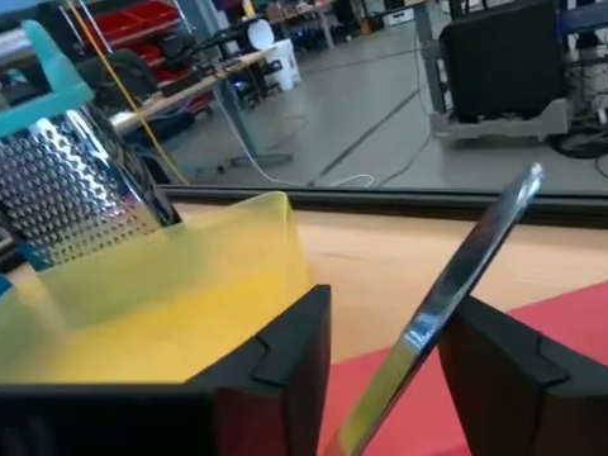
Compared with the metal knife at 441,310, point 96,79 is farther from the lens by two hundred fifty-eight centimetres.
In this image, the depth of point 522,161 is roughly one hundred ninety-three centimetres.
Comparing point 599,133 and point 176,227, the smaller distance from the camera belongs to point 176,227.
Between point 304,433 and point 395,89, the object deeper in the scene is point 395,89.
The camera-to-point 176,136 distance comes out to three hundred forty-four centimetres.
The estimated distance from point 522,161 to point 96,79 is two hundred fifty-four centimetres.
